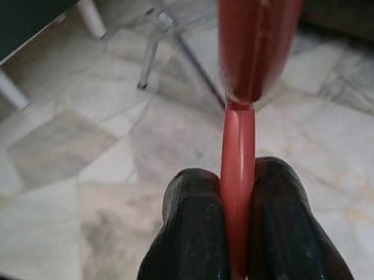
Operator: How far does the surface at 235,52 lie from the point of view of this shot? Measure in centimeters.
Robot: ~7.0 cm
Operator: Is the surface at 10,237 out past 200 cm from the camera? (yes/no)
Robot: no
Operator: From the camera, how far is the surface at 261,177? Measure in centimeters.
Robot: ~8.4 cm
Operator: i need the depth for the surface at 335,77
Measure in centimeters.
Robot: ~102.2 cm
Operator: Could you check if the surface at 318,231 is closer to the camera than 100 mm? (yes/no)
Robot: yes
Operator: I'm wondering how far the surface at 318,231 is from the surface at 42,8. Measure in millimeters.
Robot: ~1120 mm
